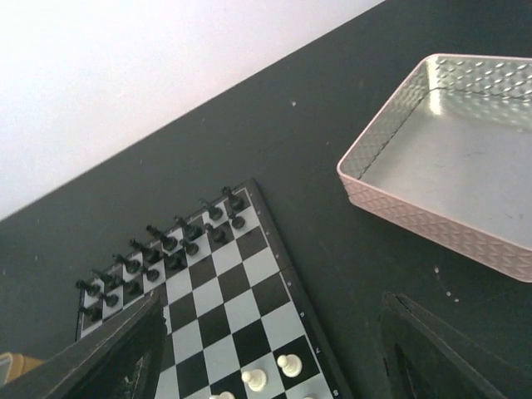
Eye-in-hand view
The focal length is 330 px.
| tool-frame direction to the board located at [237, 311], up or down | down |
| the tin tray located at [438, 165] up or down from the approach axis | down |
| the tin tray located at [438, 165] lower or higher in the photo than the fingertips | higher |
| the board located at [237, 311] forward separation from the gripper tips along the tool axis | 15.7 cm |
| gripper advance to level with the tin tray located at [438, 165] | 22.7 cm |
